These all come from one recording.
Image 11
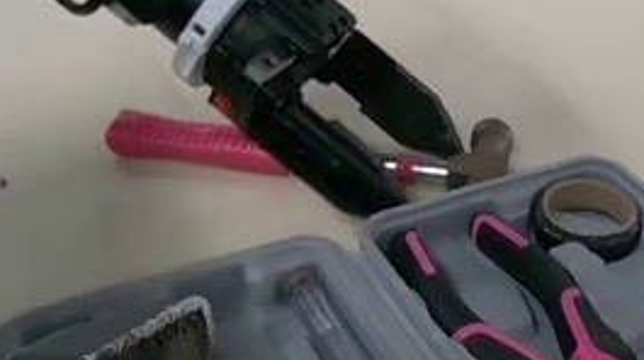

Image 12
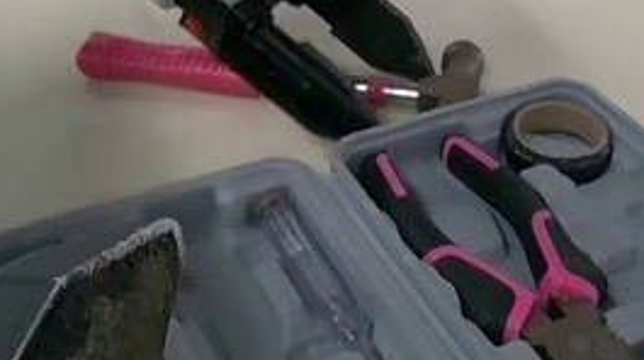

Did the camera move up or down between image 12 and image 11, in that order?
Up
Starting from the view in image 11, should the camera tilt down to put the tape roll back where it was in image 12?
Yes
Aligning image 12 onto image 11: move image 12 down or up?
Down
